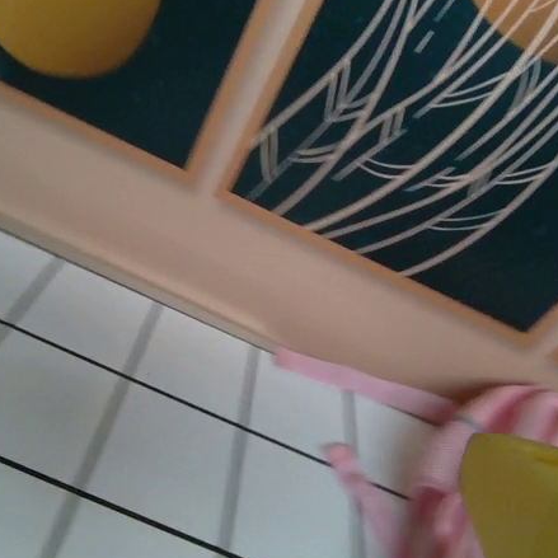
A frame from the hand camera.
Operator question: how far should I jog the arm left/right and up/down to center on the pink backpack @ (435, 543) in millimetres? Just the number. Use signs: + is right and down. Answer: [+153, +242]
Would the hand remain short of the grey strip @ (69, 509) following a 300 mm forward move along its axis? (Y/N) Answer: N
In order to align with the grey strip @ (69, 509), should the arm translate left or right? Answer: left
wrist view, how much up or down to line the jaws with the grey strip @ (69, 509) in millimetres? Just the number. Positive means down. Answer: +186
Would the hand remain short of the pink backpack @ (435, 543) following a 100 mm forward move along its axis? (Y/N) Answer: Y
